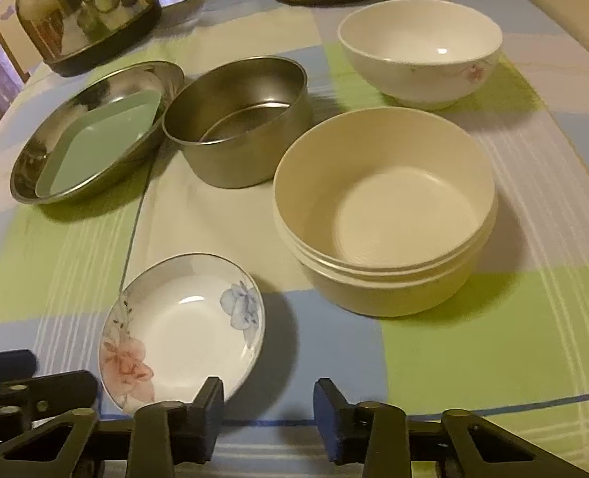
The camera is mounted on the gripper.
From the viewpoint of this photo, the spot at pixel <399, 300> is 18.2 centimeters away.
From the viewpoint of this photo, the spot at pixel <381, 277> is 16.8 centimeters away.
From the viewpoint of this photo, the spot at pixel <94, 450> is 7.0 centimeters away.
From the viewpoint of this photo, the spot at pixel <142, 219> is 29.7 centimeters away.
